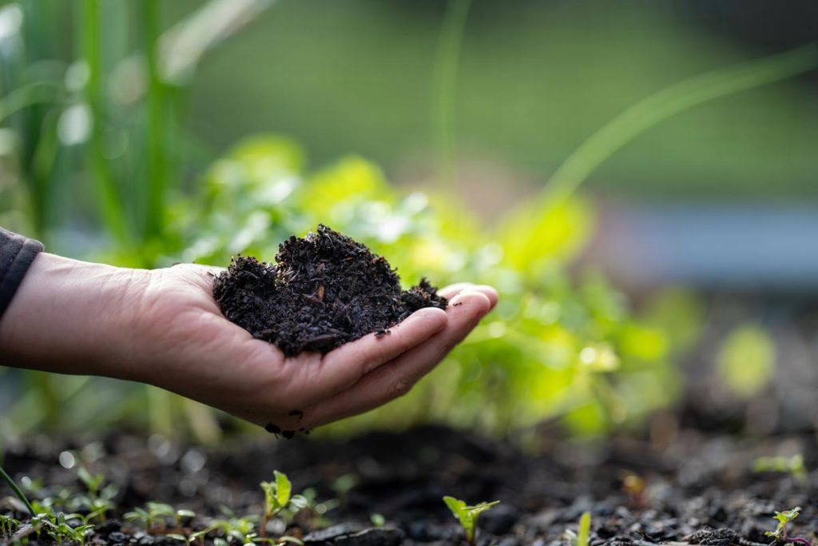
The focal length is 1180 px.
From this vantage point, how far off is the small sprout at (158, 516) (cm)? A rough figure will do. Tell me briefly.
Maybe 52 cm.

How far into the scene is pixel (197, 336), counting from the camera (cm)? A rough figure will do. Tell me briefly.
44 cm from the camera.

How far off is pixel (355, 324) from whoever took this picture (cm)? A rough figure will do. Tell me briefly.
Somewhere near 48 cm.

